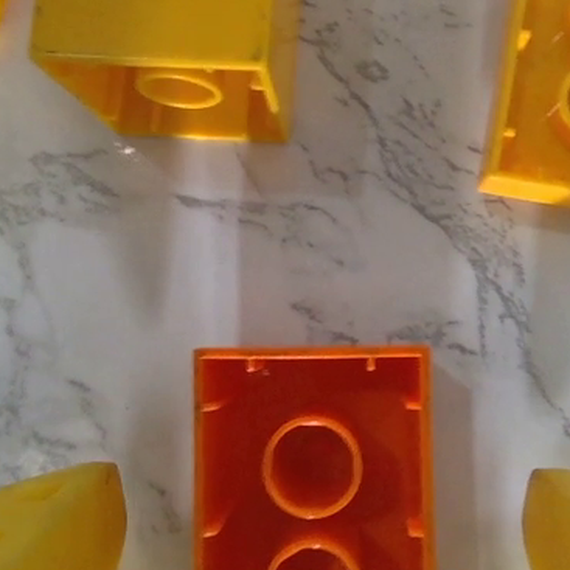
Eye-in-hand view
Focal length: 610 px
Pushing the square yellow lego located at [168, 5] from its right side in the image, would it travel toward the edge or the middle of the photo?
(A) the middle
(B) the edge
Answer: (B)
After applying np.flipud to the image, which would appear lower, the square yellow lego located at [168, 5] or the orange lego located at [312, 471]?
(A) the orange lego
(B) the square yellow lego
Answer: (B)
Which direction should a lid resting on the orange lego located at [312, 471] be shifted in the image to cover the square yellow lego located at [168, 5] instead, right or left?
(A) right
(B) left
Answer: (B)
